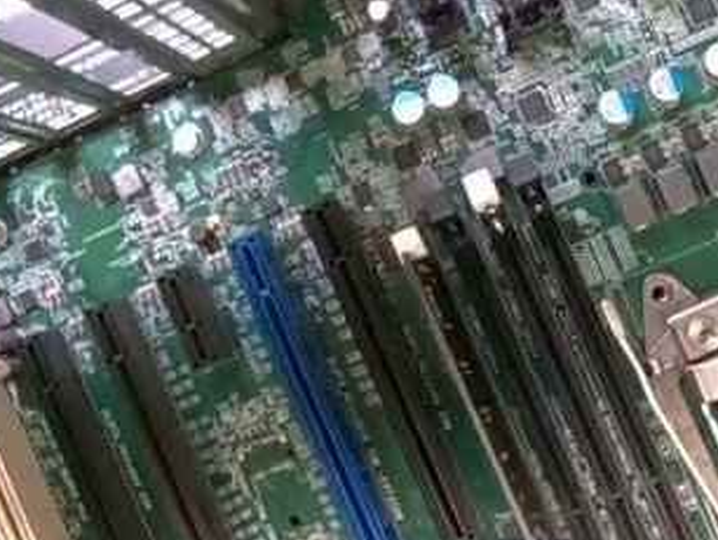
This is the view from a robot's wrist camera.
Question: how far away is the surface at (688, 221) from the motherboard @ (482, 135)
Answer: 5.4 centimetres

Question: Give me the depth of the motherboard @ (482, 135).
Answer: 22.6 centimetres

Question: From the camera, how far is the surface at (698, 153)?
Answer: 21.3 centimetres

Question: Please tell me the depth of the surface at (688, 221) as seen from the camera.
Answer: 21.6 centimetres

Question: what depth is the surface at (702, 109) at
Answer: 21.5 centimetres

